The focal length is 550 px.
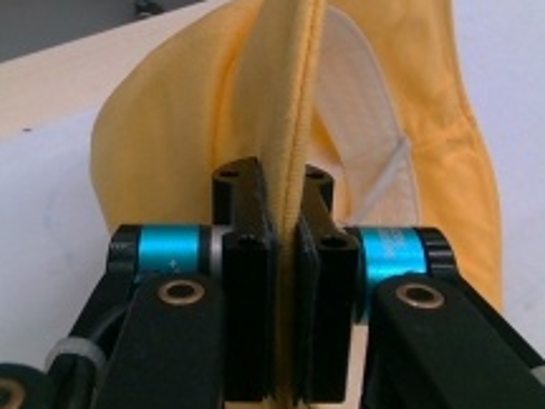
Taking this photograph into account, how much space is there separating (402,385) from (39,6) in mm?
1362

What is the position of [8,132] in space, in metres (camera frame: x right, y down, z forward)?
(-0.152, -0.041, 0.299)

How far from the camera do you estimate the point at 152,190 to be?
15.8 cm

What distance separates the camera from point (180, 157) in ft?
0.50

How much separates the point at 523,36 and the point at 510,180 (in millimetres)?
141

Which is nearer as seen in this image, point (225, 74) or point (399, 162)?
point (225, 74)

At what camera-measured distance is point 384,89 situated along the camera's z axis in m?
0.22

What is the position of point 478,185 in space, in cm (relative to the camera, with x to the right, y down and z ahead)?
(9.4, -0.9, 26.4)

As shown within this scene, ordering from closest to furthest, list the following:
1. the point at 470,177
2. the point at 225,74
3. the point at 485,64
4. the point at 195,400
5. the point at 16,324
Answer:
the point at 195,400, the point at 225,74, the point at 16,324, the point at 470,177, the point at 485,64

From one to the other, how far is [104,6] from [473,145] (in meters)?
1.19

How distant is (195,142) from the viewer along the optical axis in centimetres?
14.9

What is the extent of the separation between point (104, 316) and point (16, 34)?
4.175ft

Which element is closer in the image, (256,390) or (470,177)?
(256,390)

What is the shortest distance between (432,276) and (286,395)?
3.1 cm

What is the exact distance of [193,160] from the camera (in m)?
0.15

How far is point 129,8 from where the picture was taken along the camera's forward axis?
1.26 m

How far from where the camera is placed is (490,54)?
0.40 meters

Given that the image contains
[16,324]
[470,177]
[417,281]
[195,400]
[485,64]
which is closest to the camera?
[195,400]

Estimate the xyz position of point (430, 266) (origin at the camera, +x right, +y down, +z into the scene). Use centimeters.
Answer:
(2.3, 0.9, 8.5)

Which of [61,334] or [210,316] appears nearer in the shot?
[210,316]

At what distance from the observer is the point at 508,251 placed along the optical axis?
308mm

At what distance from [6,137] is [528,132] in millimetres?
313

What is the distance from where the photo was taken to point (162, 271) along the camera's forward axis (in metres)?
0.08
